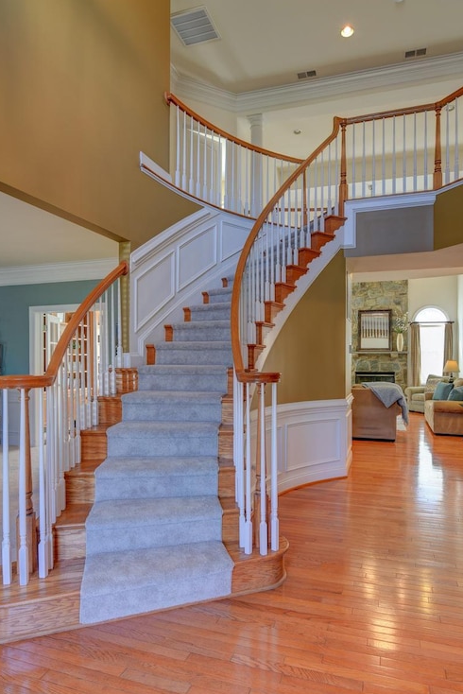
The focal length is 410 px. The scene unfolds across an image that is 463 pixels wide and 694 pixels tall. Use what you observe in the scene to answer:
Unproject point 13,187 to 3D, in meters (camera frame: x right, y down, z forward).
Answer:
(-1.29, -0.94, 2.53)

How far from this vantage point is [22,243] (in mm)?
5176

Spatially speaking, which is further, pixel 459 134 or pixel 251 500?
pixel 459 134

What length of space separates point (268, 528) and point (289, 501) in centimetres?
115

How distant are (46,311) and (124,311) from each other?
10.9 ft

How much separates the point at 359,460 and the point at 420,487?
45.2 inches

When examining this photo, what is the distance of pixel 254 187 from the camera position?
5.81 meters

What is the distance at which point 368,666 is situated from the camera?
5.61ft

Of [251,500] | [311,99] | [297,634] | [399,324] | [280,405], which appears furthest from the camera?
[399,324]

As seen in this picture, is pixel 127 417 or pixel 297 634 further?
pixel 127 417

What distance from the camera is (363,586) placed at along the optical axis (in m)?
2.33

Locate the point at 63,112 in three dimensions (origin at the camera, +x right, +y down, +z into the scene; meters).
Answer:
(-1.15, -1.61, 2.94)

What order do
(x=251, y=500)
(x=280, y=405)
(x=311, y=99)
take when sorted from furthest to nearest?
(x=311, y=99), (x=280, y=405), (x=251, y=500)

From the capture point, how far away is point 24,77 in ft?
8.59

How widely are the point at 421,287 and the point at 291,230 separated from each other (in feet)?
24.0

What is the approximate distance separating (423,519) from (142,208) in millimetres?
3720

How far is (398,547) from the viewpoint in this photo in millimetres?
2813

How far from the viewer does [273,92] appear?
6.34 meters

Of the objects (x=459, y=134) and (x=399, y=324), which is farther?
(x=399, y=324)

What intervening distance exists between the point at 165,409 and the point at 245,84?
545 cm

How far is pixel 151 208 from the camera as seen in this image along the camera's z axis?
402cm

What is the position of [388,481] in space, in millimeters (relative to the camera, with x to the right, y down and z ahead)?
(1741, 1491, 4358)

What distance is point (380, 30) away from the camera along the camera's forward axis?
526 cm
